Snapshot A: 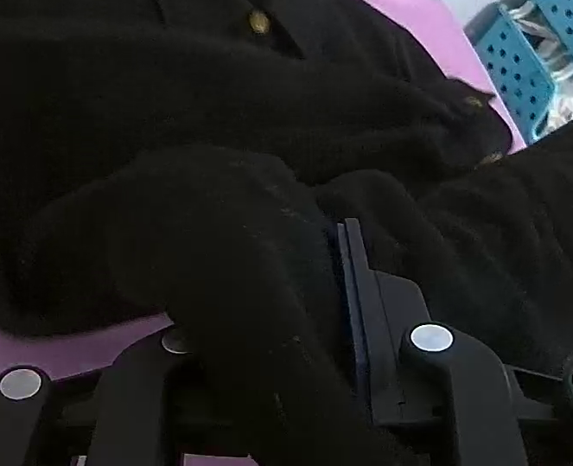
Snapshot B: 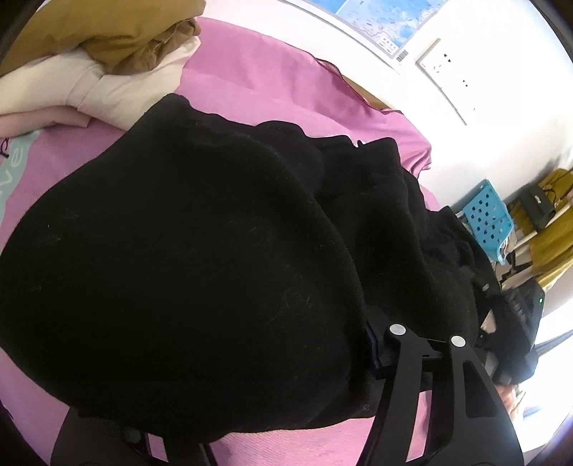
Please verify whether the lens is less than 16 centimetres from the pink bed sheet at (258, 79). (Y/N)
N
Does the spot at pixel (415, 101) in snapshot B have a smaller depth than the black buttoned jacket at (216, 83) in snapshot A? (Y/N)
N
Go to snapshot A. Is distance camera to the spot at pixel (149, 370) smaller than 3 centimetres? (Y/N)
N
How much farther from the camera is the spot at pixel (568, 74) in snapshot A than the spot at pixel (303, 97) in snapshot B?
51.1 centimetres
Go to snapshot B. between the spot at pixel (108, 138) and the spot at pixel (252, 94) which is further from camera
The spot at pixel (252, 94)
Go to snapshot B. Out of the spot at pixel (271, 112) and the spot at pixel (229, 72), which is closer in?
The spot at pixel (271, 112)
